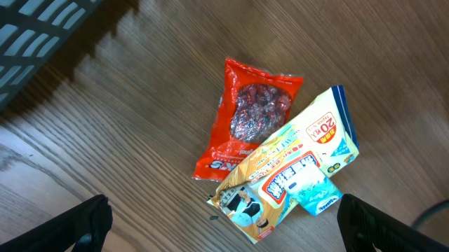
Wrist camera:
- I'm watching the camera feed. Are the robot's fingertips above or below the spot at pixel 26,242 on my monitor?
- above
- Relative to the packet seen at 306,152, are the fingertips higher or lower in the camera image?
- lower
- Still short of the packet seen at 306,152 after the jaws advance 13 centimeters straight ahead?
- yes
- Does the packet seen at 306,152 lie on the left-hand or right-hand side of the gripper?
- right
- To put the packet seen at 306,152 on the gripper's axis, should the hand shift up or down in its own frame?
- down
